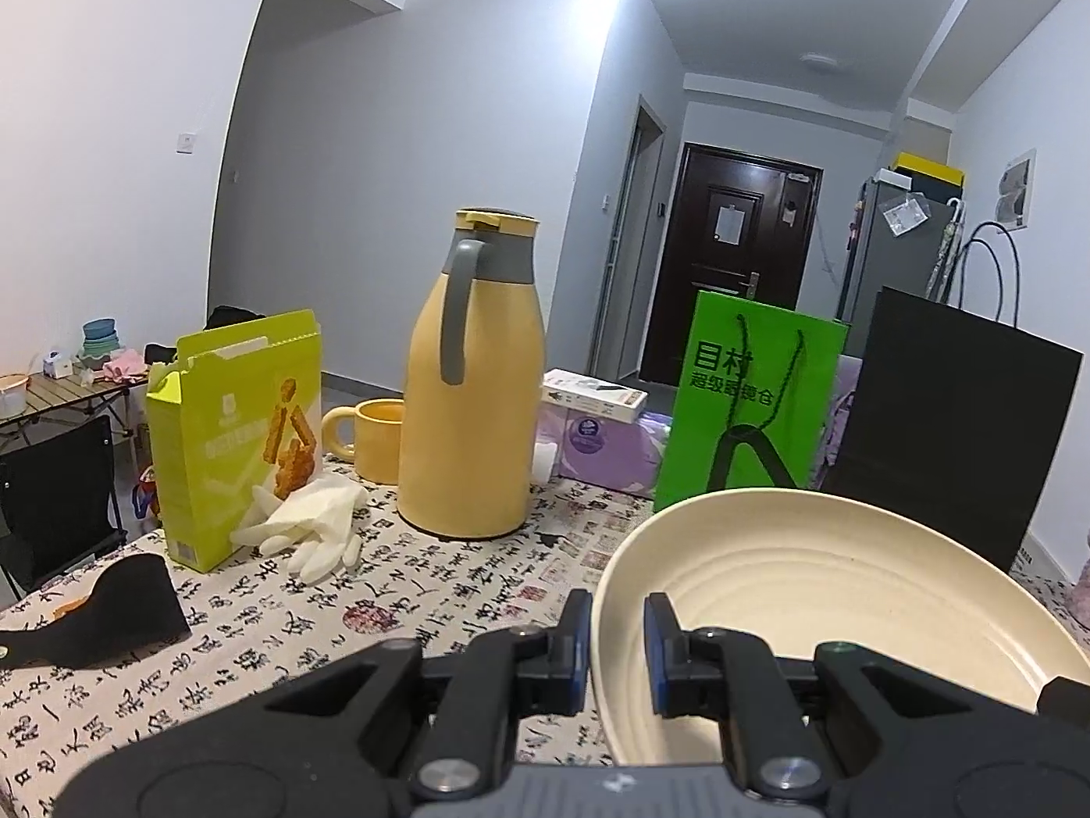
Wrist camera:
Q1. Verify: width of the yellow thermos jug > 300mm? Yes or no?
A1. no

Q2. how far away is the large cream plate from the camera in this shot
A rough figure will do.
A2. approximately 206mm

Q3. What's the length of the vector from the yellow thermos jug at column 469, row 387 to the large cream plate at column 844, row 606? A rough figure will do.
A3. approximately 410mm

